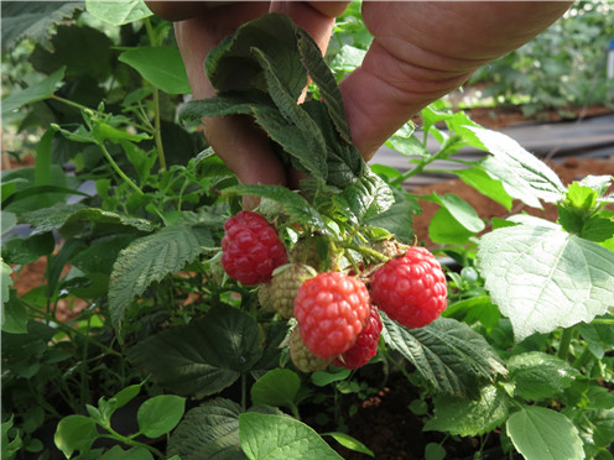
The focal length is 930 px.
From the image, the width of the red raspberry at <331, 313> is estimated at 21 mm.
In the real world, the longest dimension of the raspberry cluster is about 64 mm.
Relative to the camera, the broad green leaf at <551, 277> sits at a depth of 329 mm.
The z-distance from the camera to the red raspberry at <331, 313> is 251 mm.
